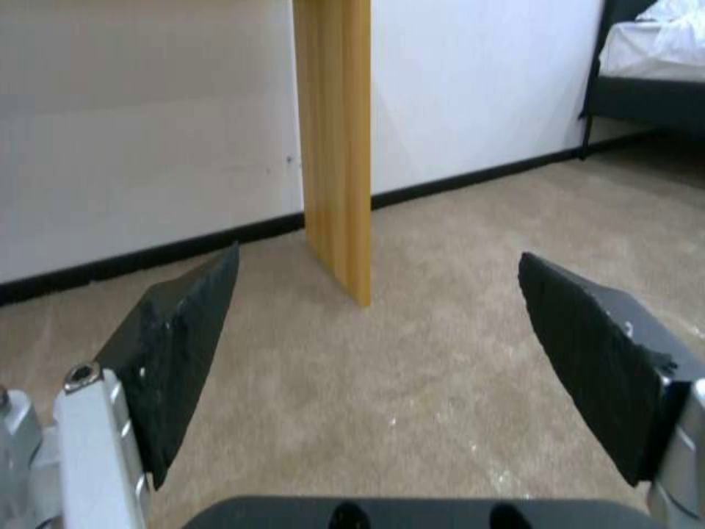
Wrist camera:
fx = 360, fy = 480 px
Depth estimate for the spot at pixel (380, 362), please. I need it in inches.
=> It's roughly 30.2 inches from the lens.
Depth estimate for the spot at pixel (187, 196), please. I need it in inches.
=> It's roughly 43.6 inches from the lens.
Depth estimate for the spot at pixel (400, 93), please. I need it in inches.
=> It's roughly 52.7 inches from the lens.
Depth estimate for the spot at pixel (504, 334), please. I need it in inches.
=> It's roughly 32.6 inches from the lens.
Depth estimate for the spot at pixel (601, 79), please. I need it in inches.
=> It's roughly 69.9 inches from the lens.
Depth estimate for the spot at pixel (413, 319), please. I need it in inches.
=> It's roughly 34.5 inches from the lens.
